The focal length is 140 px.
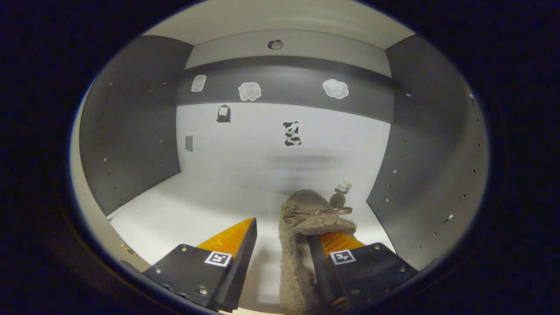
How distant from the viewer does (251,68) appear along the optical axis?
223 millimetres

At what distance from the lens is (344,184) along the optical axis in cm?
28.0

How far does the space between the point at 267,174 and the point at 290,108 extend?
15.8cm

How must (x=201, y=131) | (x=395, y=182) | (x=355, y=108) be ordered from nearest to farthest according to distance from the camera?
(x=395, y=182), (x=355, y=108), (x=201, y=131)

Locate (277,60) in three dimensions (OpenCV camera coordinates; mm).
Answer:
(-7, -223, 212)

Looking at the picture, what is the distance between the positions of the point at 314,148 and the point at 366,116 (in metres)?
0.132

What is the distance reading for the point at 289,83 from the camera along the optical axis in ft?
0.747

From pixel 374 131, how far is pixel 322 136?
0.374 feet

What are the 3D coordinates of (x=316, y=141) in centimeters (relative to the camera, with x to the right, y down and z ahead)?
(6.8, -3.9, 26.0)

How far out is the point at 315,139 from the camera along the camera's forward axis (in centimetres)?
25.9

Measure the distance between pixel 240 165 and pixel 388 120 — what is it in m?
0.338

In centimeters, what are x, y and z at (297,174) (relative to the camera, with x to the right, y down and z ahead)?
(3.5, 3.3, 28.8)

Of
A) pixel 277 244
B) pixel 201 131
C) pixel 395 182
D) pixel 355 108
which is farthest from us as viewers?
pixel 201 131

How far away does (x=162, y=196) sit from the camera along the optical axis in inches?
8.40

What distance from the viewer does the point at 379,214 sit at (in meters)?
0.217

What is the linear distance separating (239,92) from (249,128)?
89 millimetres

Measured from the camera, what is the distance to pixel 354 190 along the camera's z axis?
28.1cm

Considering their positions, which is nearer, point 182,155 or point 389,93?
point 389,93

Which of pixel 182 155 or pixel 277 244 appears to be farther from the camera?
pixel 182 155

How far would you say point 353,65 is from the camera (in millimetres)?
192

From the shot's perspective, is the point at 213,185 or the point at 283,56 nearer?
the point at 283,56

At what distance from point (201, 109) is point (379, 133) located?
1.276 feet

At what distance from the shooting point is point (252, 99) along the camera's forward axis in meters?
0.247
